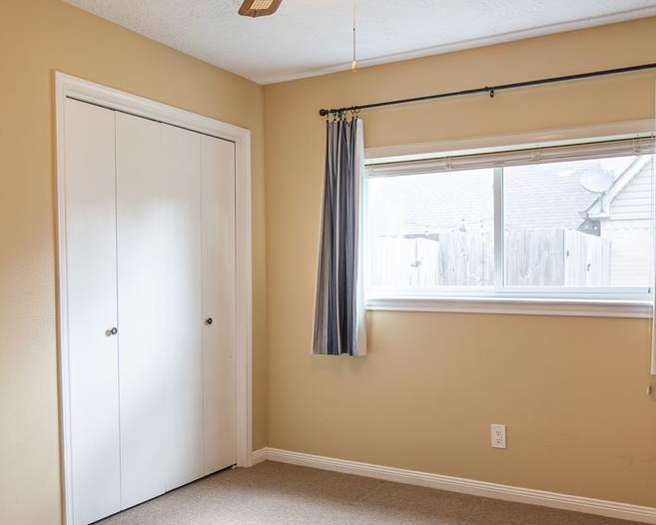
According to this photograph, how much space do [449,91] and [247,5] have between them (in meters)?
1.47

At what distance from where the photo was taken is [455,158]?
3367mm

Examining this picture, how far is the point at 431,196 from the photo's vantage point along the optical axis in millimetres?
3491

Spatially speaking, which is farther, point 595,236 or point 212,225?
point 212,225

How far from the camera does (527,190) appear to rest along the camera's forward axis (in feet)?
10.5

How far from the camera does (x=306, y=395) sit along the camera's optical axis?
3.82 meters

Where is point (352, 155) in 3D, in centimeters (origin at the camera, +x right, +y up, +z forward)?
(15, 61, 357)

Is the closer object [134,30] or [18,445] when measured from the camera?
[18,445]

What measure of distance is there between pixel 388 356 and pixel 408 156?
1.15m

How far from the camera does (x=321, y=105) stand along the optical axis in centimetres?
379

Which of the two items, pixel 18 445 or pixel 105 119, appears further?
pixel 105 119

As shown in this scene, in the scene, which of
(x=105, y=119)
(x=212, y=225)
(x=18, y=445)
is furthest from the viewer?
(x=212, y=225)

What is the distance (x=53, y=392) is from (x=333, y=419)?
5.24 feet

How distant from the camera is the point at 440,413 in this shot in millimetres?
3329

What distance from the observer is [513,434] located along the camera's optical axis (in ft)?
10.2

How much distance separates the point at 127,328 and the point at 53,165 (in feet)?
2.82

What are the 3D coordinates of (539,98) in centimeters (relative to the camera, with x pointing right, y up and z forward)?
(108, 83, 307)

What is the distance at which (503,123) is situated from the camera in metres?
3.17

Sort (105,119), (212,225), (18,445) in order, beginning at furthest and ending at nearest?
(212,225) → (105,119) → (18,445)

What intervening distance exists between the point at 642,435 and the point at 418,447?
1194 mm

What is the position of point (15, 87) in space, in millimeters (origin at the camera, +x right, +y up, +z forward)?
(-1270, 712, 2687)

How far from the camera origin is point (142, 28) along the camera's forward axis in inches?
124

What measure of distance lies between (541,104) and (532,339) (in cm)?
120
